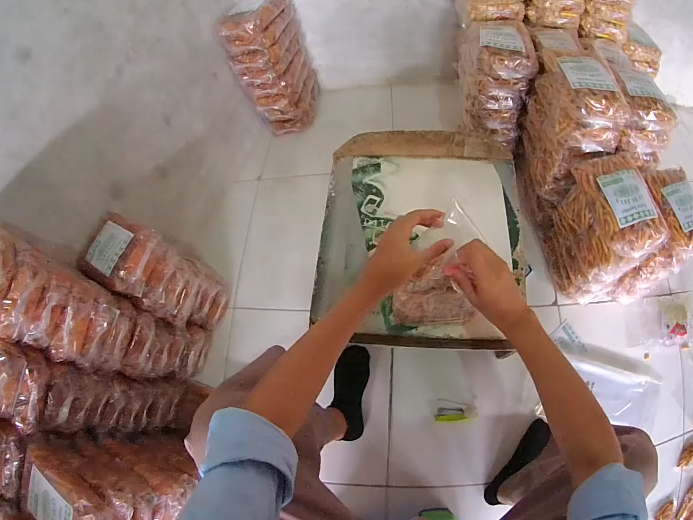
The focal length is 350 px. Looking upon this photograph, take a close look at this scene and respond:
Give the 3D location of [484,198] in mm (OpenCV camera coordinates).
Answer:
(277, -121, 658)

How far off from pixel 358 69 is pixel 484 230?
30.15 inches

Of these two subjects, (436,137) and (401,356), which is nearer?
(436,137)

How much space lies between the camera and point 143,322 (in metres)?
0.558

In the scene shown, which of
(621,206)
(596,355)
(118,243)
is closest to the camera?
(621,206)

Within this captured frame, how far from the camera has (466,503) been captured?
0.571 metres

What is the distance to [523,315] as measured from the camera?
14.37 inches

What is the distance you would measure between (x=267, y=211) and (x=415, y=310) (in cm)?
58.9

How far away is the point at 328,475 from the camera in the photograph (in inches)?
25.77

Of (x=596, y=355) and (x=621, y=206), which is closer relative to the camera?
(x=621, y=206)

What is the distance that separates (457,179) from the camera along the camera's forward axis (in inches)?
27.06

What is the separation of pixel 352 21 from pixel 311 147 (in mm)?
442

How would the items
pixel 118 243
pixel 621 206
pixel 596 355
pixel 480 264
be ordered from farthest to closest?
pixel 596 355, pixel 118 243, pixel 621 206, pixel 480 264

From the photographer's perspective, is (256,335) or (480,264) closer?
(480,264)

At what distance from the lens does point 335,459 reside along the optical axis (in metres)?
0.666

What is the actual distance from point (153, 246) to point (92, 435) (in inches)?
15.21

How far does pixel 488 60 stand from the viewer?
57.3 cm

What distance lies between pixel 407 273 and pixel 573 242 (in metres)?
0.438

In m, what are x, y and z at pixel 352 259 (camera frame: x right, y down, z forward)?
(0.012, -0.001, 0.669)

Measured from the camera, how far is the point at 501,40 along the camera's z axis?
566 mm

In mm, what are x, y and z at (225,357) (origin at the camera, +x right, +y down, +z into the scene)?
(-301, 246, 812)

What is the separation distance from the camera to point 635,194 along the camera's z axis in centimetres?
43.5

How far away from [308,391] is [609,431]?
1.098 feet
